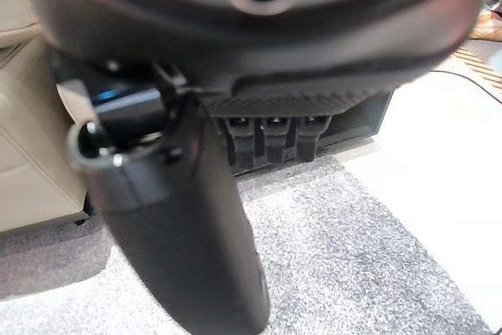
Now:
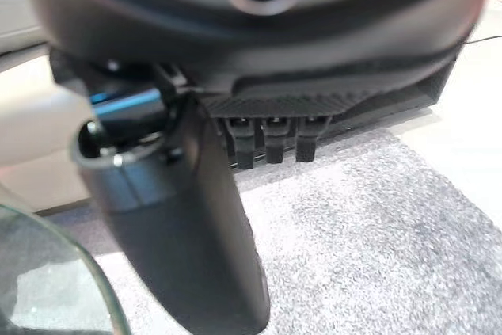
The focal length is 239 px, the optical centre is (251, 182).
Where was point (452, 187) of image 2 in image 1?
[390, 215]
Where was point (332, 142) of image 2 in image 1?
[283, 168]
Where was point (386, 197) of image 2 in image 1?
[332, 225]
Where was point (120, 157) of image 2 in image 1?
on the gripper
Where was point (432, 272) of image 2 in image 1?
[373, 304]
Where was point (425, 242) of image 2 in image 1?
[367, 273]
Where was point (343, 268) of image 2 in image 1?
[289, 303]
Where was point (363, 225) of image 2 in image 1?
[310, 255]
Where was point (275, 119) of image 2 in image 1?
on the gripper
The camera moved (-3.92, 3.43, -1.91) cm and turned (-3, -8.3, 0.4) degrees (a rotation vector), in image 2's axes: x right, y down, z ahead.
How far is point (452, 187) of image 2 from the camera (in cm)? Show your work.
Same point in image 1: (390, 215)
Lens distortion: small
With the camera's turn undone = (390, 215) rotated by (3, 8.3, -0.4) degrees = (440, 204)
Parallax in y = 204 - 187 = 17 px
Pixels from centre = 204 - 182 = 22 px
Depth = (focal length * move down - pixels from centre * move ahead) / parallax = (239 * 3.43 - 22 * (-1.91)) / 17 = (819.77 - (-42.02)) / 17 = 861.79 / 17 = 50.7 cm
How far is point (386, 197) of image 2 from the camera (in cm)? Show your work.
Same point in image 1: (332, 225)
Lens distortion: small
With the camera's turn undone = (332, 225) rotated by (3, 8.3, -0.4) degrees = (372, 214)
Parallax in y = 214 - 197 = 17 px
Pixels from centre = 214 - 182 = 32 px
Depth = (focal length * move down - pixels from centre * move ahead) / parallax = (239 * 3.43 - 32 * (-1.91)) / 17 = (819.77 - (-61.12)) / 17 = 880.89 / 17 = 51.8 cm
